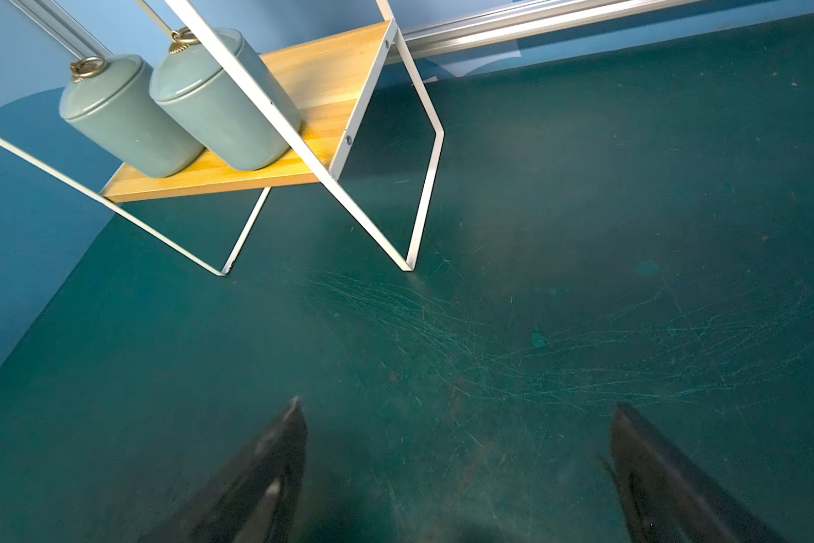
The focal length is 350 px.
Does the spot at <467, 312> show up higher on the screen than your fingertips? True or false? true
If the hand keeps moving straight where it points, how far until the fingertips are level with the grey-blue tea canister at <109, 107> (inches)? roughly 9.3 inches
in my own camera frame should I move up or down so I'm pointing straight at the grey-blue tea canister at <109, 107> up
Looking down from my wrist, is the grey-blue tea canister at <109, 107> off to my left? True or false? true
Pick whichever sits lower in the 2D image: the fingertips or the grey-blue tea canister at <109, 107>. the fingertips
